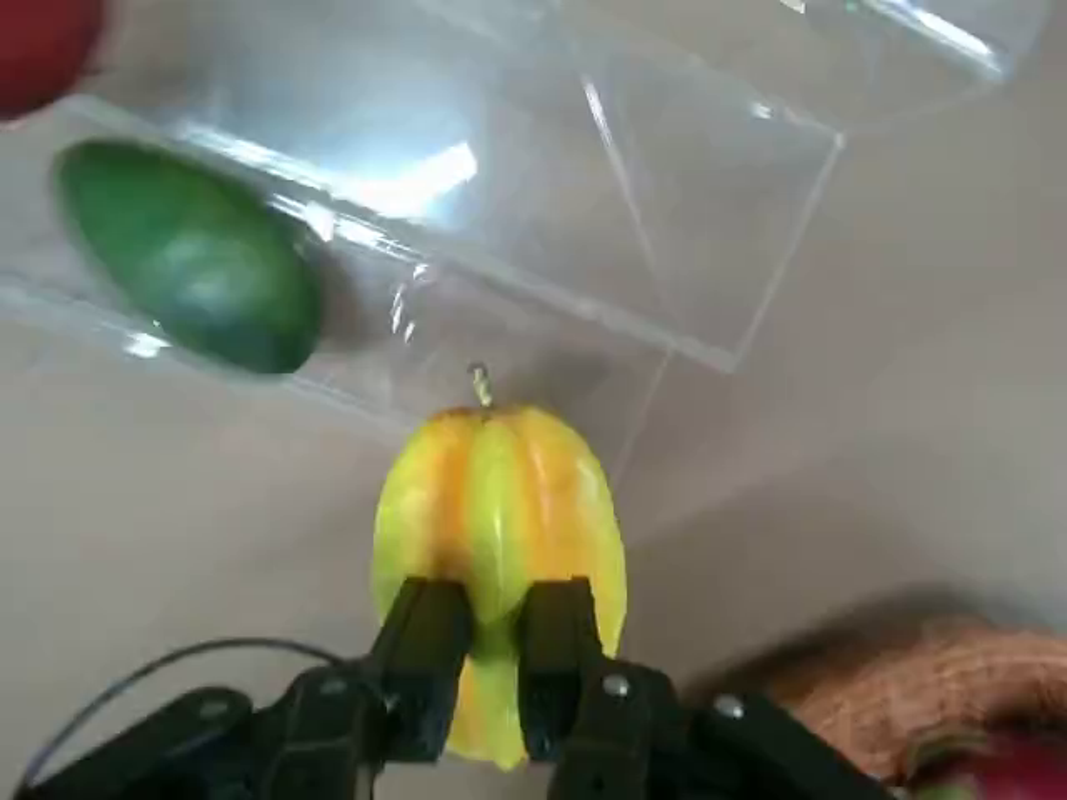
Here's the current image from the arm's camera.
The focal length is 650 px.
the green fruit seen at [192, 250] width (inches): 2.1
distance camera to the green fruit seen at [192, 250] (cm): 19.2
